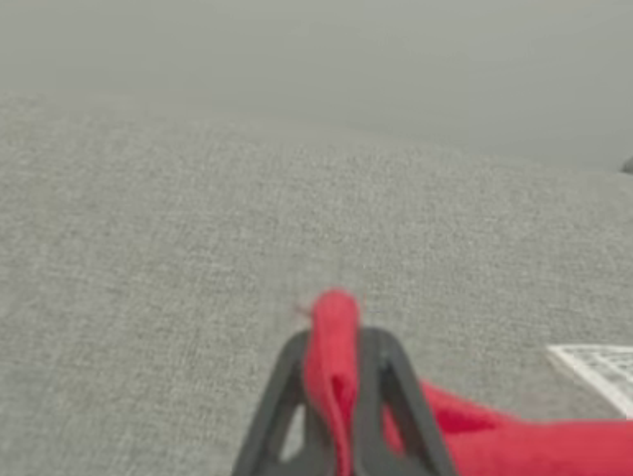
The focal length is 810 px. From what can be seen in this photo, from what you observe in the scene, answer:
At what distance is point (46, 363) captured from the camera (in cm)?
20.0

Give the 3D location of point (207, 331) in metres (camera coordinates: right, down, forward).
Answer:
(-0.028, 0.025, 0.215)

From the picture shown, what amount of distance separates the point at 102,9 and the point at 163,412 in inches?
19.14

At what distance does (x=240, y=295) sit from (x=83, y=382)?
0.174 feet

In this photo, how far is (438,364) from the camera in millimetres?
212

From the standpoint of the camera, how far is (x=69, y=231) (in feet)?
0.82

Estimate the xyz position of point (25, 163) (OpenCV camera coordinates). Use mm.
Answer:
(-100, -25, 288)

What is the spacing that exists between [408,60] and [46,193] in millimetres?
390

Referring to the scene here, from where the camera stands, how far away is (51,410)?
0.615 feet

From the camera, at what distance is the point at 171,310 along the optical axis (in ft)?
0.73

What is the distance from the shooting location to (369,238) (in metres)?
0.26

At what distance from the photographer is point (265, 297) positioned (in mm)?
231

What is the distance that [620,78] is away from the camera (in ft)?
1.97

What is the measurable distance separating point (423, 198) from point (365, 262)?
0.05 meters

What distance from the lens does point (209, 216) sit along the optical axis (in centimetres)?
26.8

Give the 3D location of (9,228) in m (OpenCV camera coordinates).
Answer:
(-0.092, -0.003, 0.250)
